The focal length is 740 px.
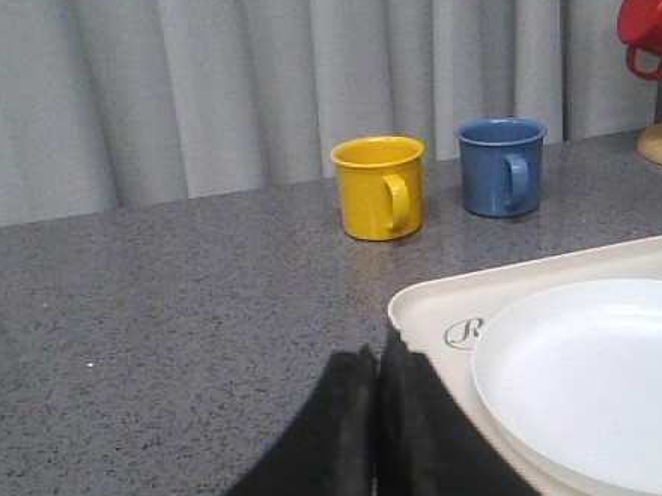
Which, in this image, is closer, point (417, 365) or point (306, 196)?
point (417, 365)

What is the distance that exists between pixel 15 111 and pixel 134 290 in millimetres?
237

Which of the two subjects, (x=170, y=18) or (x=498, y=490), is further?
(x=170, y=18)

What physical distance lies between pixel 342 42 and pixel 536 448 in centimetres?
49.3

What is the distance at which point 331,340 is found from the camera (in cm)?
47.3

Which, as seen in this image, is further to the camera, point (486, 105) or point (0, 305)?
point (486, 105)

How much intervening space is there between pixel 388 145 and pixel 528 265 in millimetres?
181

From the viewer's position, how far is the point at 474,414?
0.39 m

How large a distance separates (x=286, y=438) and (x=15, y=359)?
0.45m

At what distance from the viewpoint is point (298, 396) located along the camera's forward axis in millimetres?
420

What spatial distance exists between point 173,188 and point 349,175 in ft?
0.79

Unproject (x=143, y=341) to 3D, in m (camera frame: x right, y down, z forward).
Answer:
(-0.123, 0.062, 0.497)

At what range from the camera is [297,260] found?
0.59 meters

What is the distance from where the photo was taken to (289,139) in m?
0.77

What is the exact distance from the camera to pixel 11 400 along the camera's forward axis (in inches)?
17.75

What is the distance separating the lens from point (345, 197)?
0.61 metres

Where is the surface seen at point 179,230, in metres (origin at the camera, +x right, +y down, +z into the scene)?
(-0.136, -0.016, 0.678)

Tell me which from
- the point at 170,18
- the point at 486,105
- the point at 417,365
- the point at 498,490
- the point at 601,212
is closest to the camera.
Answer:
the point at 498,490

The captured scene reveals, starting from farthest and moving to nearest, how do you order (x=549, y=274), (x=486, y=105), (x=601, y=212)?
(x=486, y=105), (x=601, y=212), (x=549, y=274)

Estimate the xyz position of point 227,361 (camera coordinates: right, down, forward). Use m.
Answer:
(-0.063, 0.070, 0.464)

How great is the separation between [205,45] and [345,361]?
2.058 feet

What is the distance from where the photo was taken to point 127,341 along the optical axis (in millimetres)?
500

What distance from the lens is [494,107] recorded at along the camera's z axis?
791 mm
